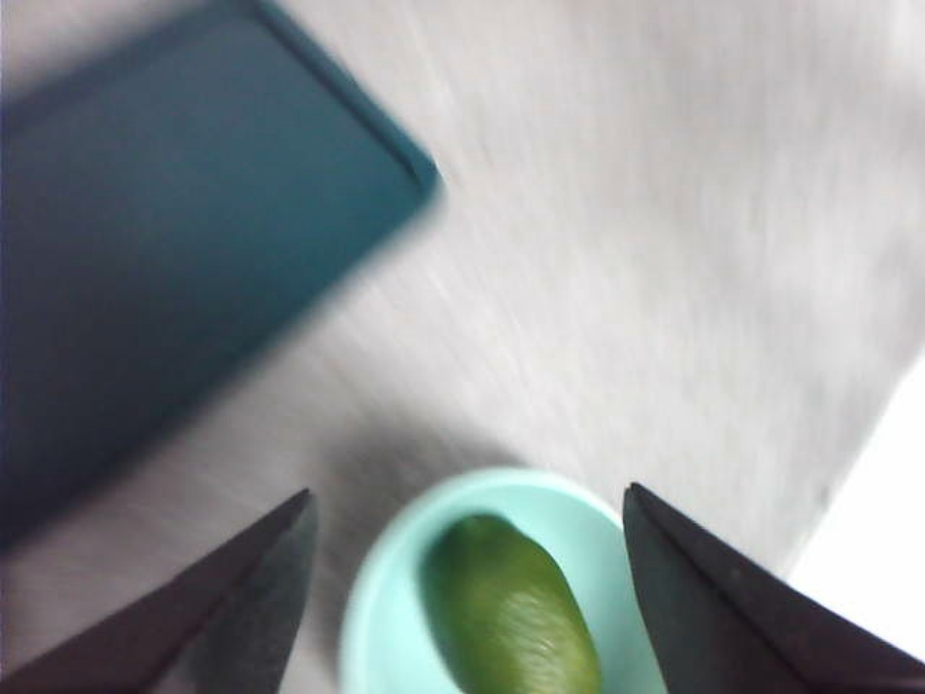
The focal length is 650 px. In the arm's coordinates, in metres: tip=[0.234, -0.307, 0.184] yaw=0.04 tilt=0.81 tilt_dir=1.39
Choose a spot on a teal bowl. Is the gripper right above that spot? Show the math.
Teal bowl: pixel (379, 609)
Going straight down, the gripper lands at: (389, 580)
Gap right in the image: about -0.003 m
Gap up in the image: about -0.011 m
Image right, in the arm's axes = (cos(yaw), sin(yaw)) = (cos(0.04), sin(0.04)) = (0.999, 0.040)
Image up, in the arm's axes = (-sin(yaw), cos(yaw)) = (-0.040, 0.999)
Move = gap right * image right + gap up * image up = -0.003 * (0.999, 0.040) + (-0.011) * (-0.040, 0.999) = (-0.003, -0.011) m
New position = tip + move = (0.234, -0.307) + (-0.003, -0.011) = (0.231, -0.318) m
Length of the move = sqrt((-0.003)^2 + (-0.011)^2) = 0.011 m
Lined up (within 0.02 m)? 0.011 < 0.02, so yes
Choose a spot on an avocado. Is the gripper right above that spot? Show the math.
Avocado: pixel (510, 615)
Going straight down, the gripper lands at: (389, 580)
Gap right in the image: about 0.038 m
Gap up in the image: about -0.015 m
Image right, in the arm's axes = (cos(yaw), sin(yaw)) = (cos(0.04), sin(0.04)) = (0.999, 0.040)
Image up, in the arm's axes = (-sin(yaw), cos(yaw)) = (-0.040, 0.999)
Move = gap right * image right + gap up * image up = 0.038 * (0.999, 0.040) + (-0.015) * (-0.040, 0.999) = (0.039, -0.013) m
New position = tip + move = (0.234, -0.307) + (0.039, -0.013) = (0.273, -0.320) m
Length of the move = sqrt(0.039^2 + (-0.013)^2) = 0.041 m
Lined up (within 0.02 m)? 0.041 >= 0.02, so no
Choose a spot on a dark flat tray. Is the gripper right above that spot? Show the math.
Dark flat tray: pixel (159, 246)
Going straight down, the gripper lands at: (389, 580)
Gap right in the image: about -0.107 m
Gap up in the image: about 0.134 m
Image right, in the arm's axes = (cos(yaw), sin(yaw)) = (cos(0.04), sin(0.04)) = (0.999, 0.040)
Image up, in the arm's axes = (-sin(yaw), cos(yaw)) = (-0.040, 0.999)
Move = gap right * image right + gap up * image up = -0.107 * (0.999, 0.040) + 0.134 * (-0.040, 0.999) = (-0.112, 0.130) m
New position = tip + move = (0.234, -0.307) + (-0.112, 0.130) = (0.122, -0.177) m
Length of the move = sqrt((-0.112)^2 + 0.130^2) = 0.172 m
Lined up (within 0.02 m)? 0.172 >= 0.02, so no
